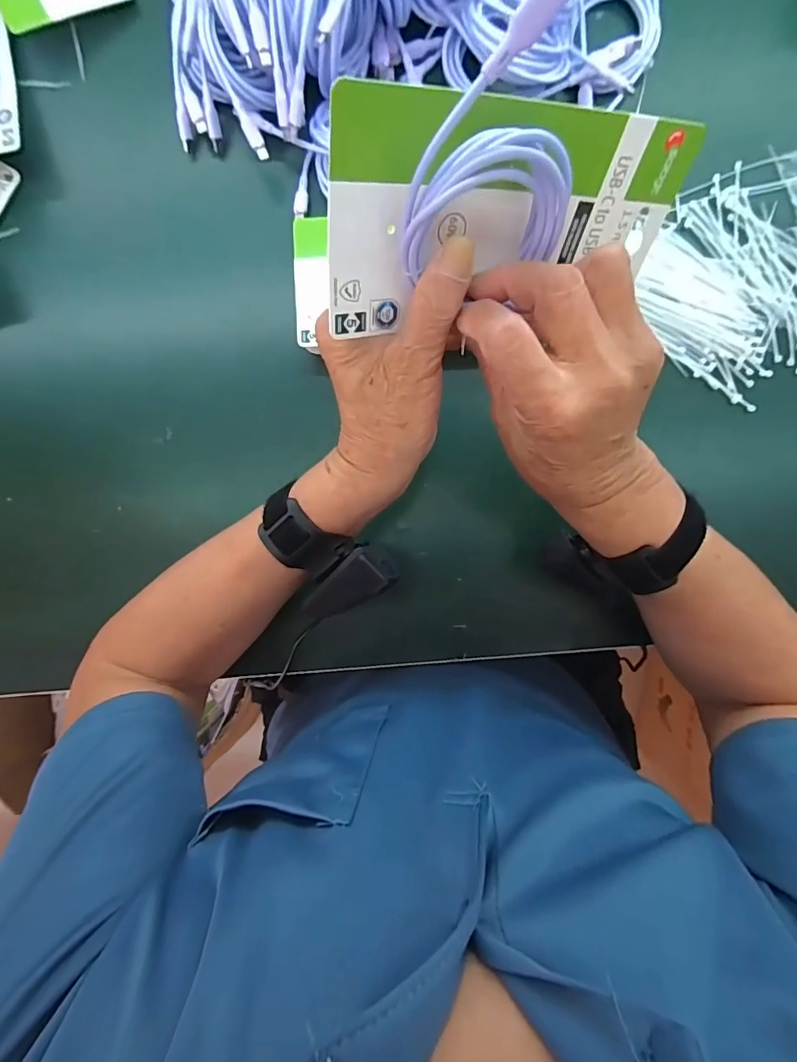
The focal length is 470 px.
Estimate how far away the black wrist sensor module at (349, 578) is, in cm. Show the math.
Opposite edges: (310, 617), (385, 556)
Real span ≈ 6.3 cm
Span in the image = √((385 − 310)² + (617 − 556)²) = 97 px
Depth = focal length × real span / span in the image = 470 × 6.3 / 97 = 30.5 cm
